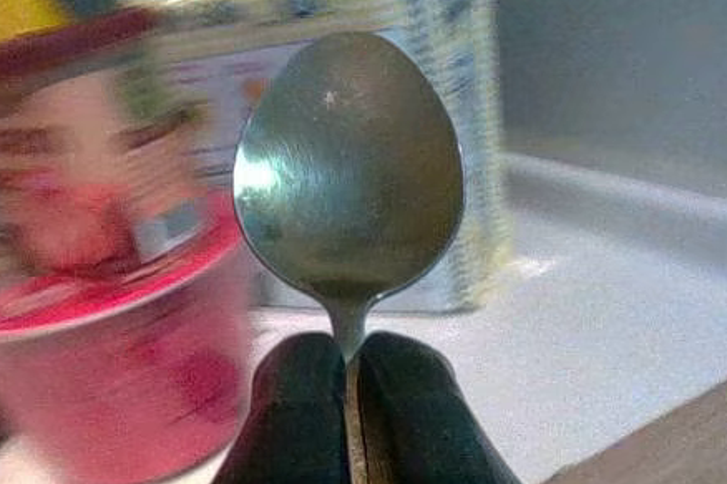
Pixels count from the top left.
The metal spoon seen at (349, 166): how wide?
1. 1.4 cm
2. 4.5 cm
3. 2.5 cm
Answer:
2
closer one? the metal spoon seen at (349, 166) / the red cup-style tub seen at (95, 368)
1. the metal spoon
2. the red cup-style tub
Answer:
1
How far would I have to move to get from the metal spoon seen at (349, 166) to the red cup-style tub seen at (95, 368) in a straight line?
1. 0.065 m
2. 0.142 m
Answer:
2
